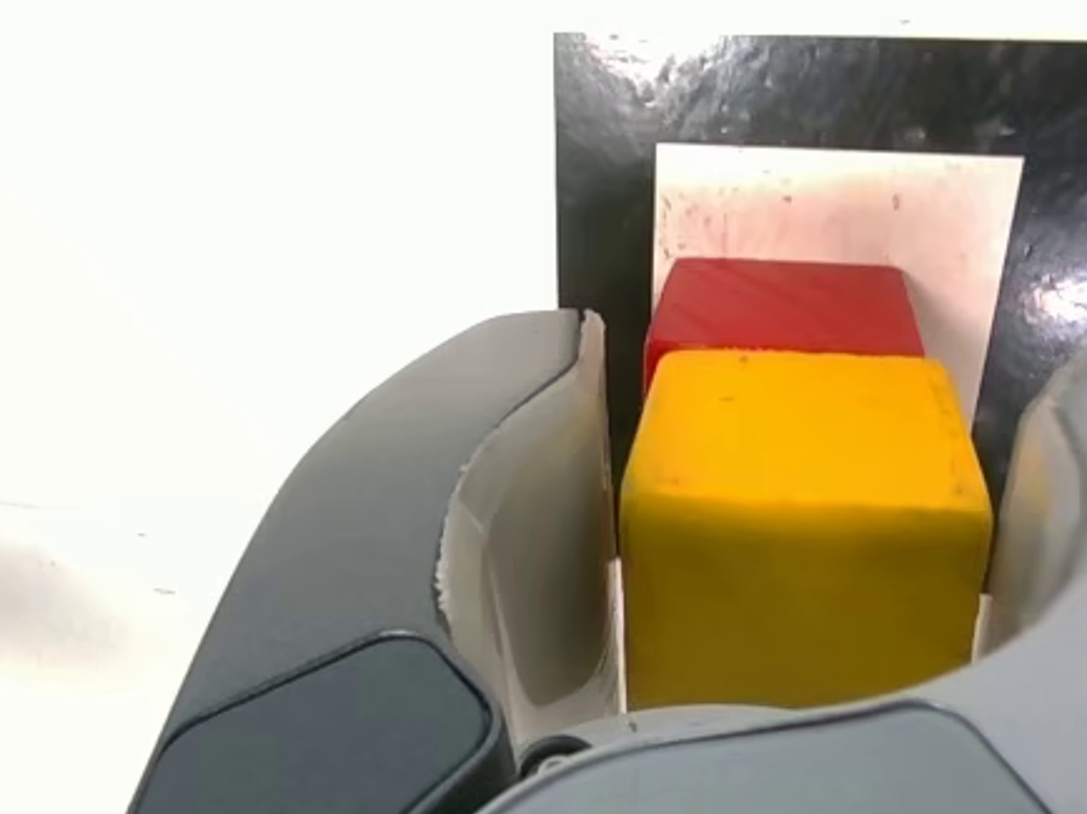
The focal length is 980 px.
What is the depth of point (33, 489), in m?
0.23
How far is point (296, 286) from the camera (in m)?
0.20
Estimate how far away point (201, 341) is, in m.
0.21
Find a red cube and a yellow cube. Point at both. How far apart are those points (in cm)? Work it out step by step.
Red cube: at (782, 306), depth ≈ 15.6 cm
Yellow cube: at (797, 524), depth ≈ 10.6 cm
Difference in the image plane ≈ 3.0 cm
Depth difference = 15.6 − 10.6 = 5.0 cm
Distance = √(difference in the image plane² + depth difference²) = √(3.0² + 5.0²) = 5.8 cm
